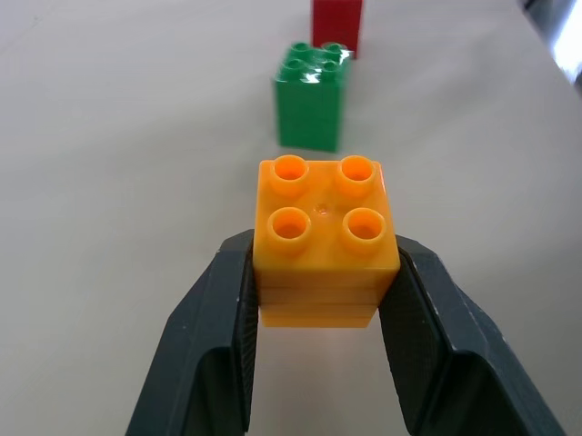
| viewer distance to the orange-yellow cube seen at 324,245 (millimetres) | 82 |
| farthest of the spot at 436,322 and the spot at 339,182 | spot at 339,182 |
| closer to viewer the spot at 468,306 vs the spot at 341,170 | spot at 468,306 |
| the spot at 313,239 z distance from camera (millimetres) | 83 |
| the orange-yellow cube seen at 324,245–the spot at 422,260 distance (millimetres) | 21 |
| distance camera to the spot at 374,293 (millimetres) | 87 |
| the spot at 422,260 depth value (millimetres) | 77 |
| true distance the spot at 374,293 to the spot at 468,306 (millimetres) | 25 |
